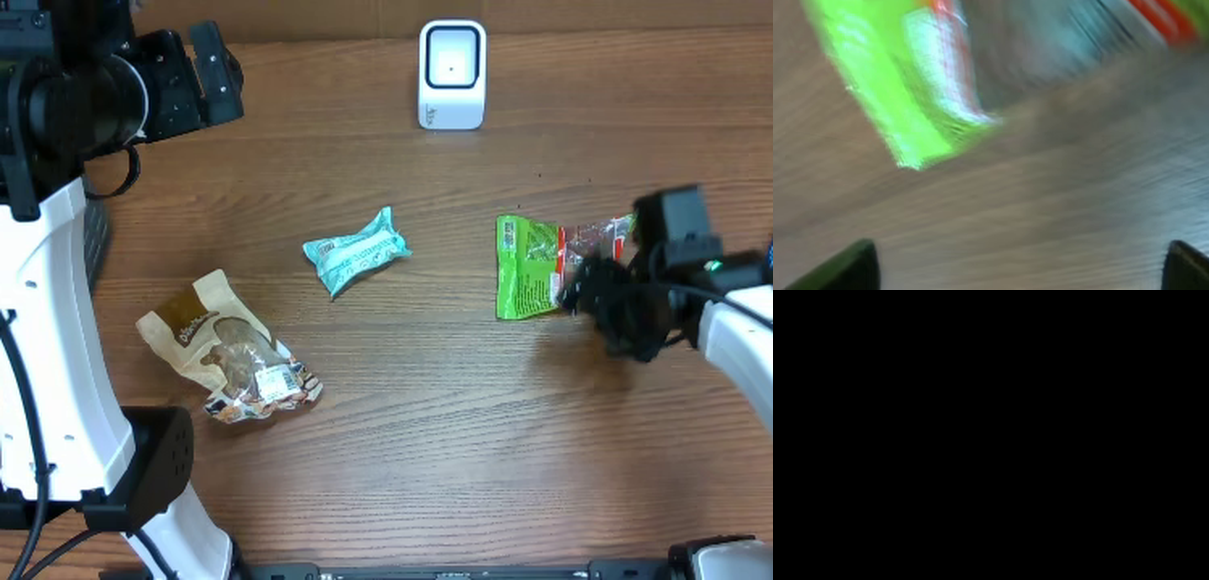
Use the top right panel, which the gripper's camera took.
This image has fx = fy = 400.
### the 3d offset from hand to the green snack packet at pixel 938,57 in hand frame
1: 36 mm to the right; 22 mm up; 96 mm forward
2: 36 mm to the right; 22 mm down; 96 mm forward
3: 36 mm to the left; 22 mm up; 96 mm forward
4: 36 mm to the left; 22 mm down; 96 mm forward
3

